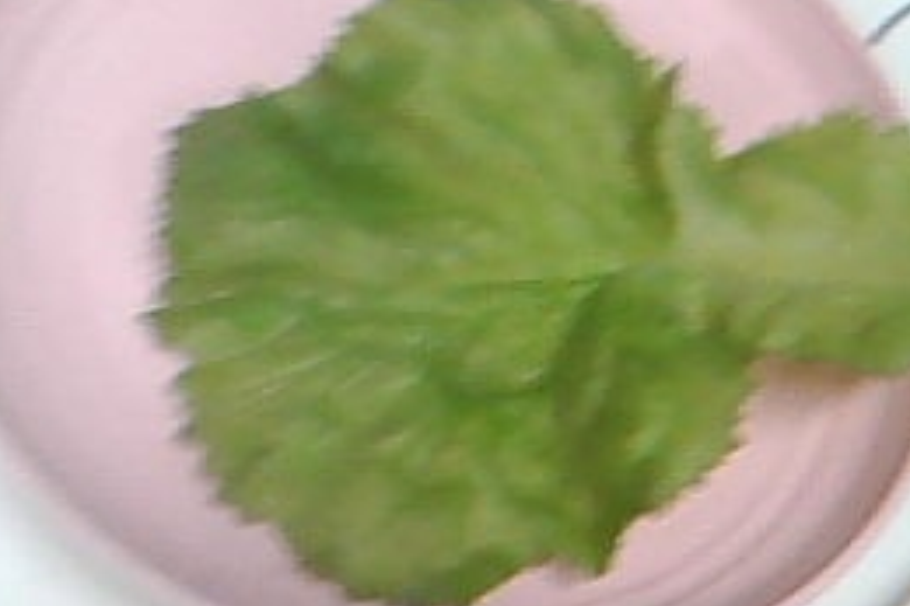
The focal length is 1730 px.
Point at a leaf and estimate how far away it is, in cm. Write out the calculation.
Position in the image: (470, 278)
Opposite edges: (189, 430), (855, 111)
Span in the image = √((855 − 189)² + (430 − 111)²) = 738 px
Physical span ≈ 14.2 cm
Distance = focal length × physical span ÷ span in the image = 1730 × 14.2 ÷ 738 = 33.3 cm
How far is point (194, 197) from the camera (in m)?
0.31
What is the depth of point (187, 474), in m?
0.31
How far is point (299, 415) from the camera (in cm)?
30.5
